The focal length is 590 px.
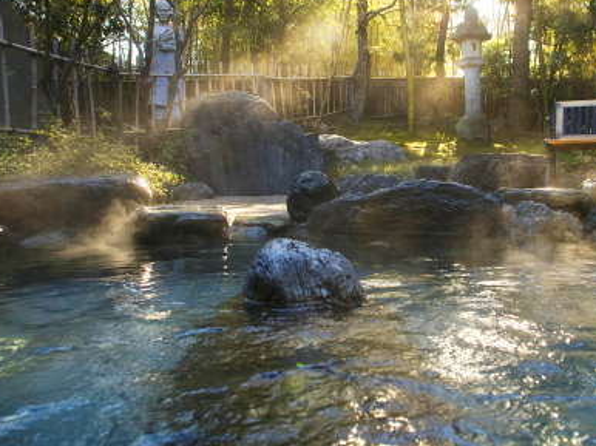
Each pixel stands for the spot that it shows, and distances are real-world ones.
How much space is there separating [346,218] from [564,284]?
10.2 ft

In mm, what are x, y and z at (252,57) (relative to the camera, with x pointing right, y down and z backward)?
(-1589, -5870, -20910)

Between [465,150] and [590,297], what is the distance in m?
10.3

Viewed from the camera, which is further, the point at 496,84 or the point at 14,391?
the point at 496,84

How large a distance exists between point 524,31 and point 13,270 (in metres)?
13.7

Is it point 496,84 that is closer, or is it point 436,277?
point 436,277

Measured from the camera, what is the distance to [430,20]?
23.8 metres

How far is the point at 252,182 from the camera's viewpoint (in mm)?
10594

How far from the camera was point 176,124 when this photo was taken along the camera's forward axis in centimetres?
1190

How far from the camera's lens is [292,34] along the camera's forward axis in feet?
68.8

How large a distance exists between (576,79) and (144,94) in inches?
439

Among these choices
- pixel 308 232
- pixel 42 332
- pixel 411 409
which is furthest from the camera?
pixel 308 232

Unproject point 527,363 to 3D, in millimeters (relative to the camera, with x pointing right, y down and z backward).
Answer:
(1036, 635, -2606)

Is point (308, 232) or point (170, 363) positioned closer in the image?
point (170, 363)

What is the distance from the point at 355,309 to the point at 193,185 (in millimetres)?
6457

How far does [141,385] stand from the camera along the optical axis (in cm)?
260

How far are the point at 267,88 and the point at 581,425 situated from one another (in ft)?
44.3

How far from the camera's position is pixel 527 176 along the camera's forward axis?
829 centimetres

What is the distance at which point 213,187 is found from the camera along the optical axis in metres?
10.4

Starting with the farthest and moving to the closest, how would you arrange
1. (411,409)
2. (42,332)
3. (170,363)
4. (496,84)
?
1. (496,84)
2. (42,332)
3. (170,363)
4. (411,409)

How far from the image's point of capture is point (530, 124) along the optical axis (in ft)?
50.6

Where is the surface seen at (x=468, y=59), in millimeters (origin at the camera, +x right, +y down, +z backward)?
(4472, -4296, -14876)

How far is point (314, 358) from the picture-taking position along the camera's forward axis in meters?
2.78
